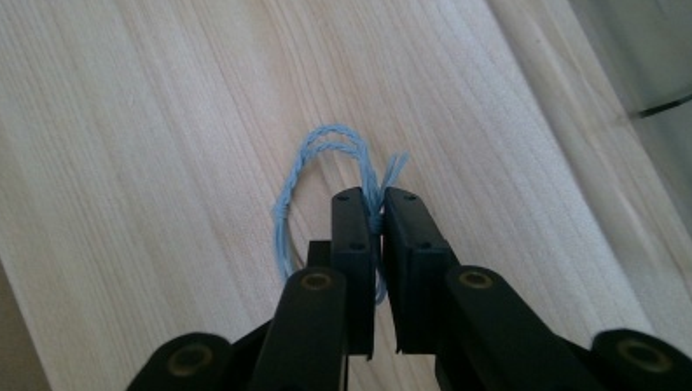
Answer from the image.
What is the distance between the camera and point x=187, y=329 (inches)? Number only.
5.5

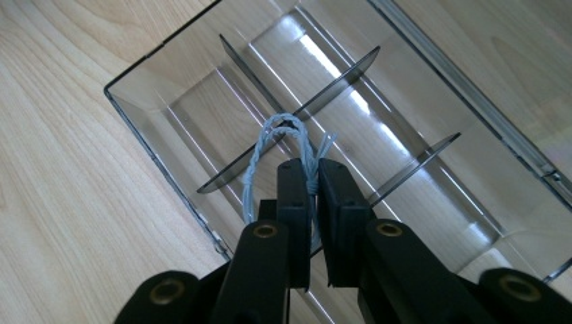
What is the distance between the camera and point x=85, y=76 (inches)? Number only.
7.3

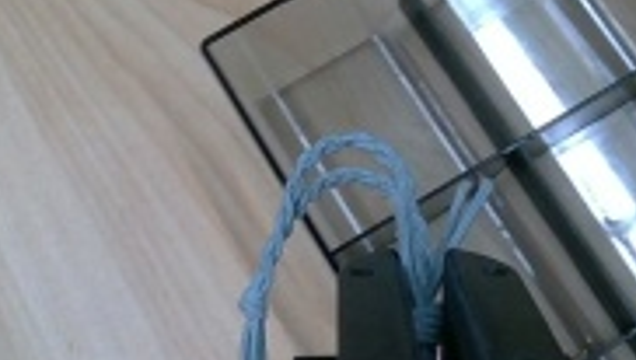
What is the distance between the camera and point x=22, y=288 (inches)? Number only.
9.2

